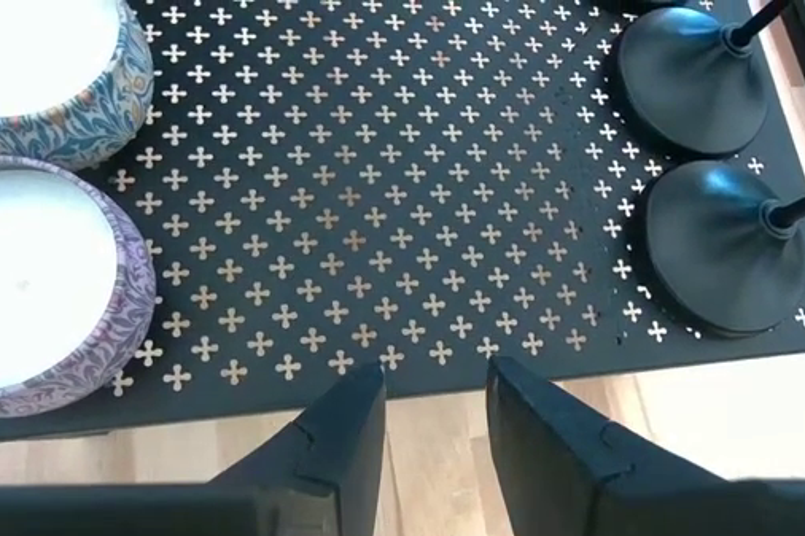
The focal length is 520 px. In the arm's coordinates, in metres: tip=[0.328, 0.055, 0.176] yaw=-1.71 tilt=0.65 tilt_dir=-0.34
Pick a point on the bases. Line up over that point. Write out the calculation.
Bases: pixel (723, 240)
Spot straight below the gripper: (399, 396)
Offset right in the image ≈ 0.113 m
Offset up in the image ≈ 0.054 m
Image right, in the arm's axes = (cos(yaw), sin(yaw)) = (cos(-1.71), sin(-1.71)) = (-0.139, -0.990)
Image up, in the arm's axes = (-sin(yaw), cos(yaw)) = (0.990, -0.139)
Move = offset right · image right + offset up · image up = 0.113 · (-0.139, -0.990) + 0.054 · (0.990, -0.139) = (0.038, -0.119) m
Target = tip + move = (0.328, 0.055) + (0.038, -0.119) = (0.366, -0.064) m
Distance to move = √(0.038² + (-0.119)²) = 0.125 m
Already lined up (within 0.02 m)? 0.125 ≥ 0.02, so no
